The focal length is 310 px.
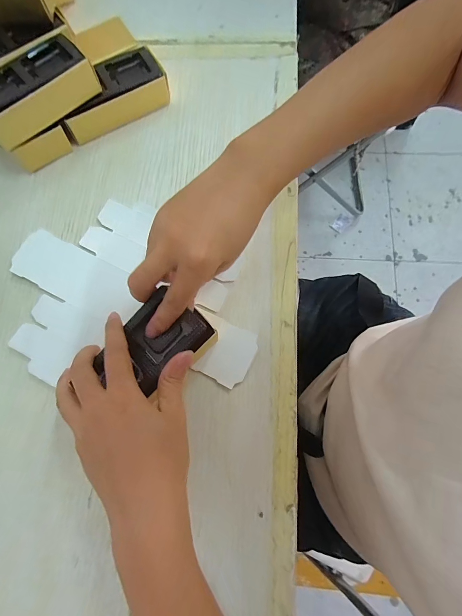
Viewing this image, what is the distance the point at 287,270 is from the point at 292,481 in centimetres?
18.4

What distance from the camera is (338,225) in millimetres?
1141

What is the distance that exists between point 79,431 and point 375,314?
1.243 feet

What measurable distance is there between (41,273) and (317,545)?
1.582 ft

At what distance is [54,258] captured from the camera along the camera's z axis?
300 millimetres

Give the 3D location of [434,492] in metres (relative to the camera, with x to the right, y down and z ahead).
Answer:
(0.123, 0.112, 0.186)

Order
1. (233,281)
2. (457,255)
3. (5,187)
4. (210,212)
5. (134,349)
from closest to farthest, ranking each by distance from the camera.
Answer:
(210,212), (134,349), (233,281), (5,187), (457,255)

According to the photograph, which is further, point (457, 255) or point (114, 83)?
point (457, 255)

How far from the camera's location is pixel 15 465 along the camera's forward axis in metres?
0.245

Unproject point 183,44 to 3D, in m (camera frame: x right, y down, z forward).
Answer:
(-0.059, -0.317, 0.389)

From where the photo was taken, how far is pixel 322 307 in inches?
18.67

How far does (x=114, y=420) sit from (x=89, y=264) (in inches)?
6.76

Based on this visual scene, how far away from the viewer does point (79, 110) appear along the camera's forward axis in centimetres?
31.6

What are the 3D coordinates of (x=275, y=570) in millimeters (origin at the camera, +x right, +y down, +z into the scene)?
(34, 200, 225)

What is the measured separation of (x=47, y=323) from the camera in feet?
0.919

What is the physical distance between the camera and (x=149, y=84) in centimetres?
33.3

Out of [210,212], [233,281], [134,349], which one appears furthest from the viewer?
[233,281]

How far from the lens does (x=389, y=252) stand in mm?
1108

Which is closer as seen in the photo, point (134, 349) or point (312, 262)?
point (134, 349)

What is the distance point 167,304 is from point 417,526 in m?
0.212

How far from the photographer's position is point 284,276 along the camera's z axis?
29.8cm

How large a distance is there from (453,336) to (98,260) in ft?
0.989

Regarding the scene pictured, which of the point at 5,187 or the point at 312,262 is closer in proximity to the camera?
the point at 5,187
